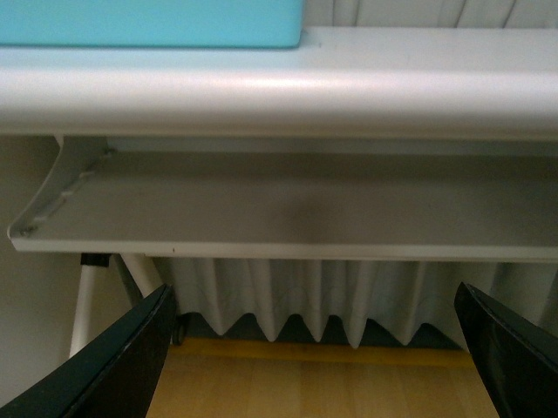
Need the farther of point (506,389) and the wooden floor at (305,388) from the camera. wooden floor at (305,388)
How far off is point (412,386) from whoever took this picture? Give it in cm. 78.9
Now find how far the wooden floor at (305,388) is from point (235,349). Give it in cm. 19.1
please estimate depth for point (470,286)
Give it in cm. 9.6
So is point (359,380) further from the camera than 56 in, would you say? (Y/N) N
